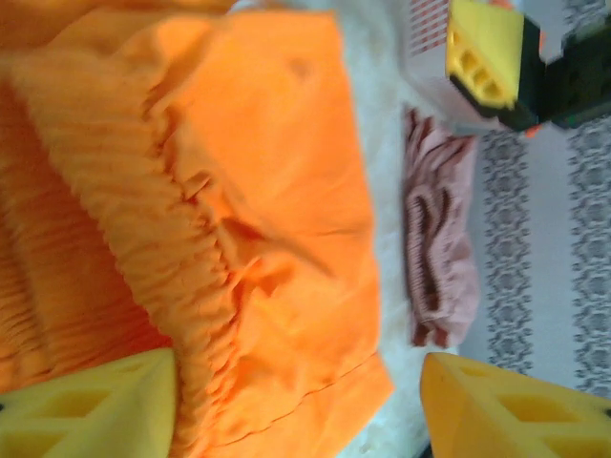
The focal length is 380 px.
Camera distance of pixel (119, 31)?
=> 0.139 m
Along the viewing direction, how far away is pixel (87, 28)?
=> 0.137 m
Find the distance between pixel (559, 190) and the camera.
=> 0.634 m
I want the one farther from the camera, pixel (380, 404) or pixel (44, 406).
=> pixel (380, 404)
Pixel (304, 156) vs pixel (31, 199): is the first one nearer the camera?
=> nope
